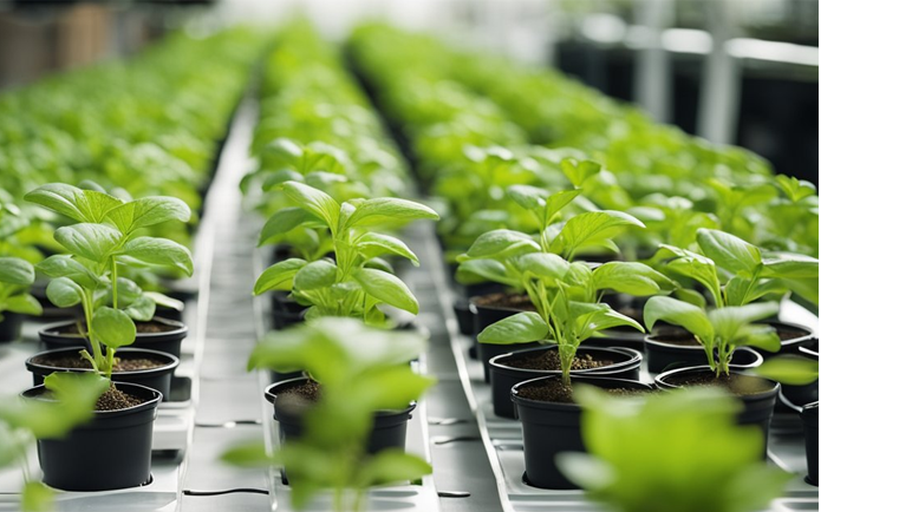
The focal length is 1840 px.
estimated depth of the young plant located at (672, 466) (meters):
0.841
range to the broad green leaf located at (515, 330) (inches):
47.7
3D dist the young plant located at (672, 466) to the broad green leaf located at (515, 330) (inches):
14.8
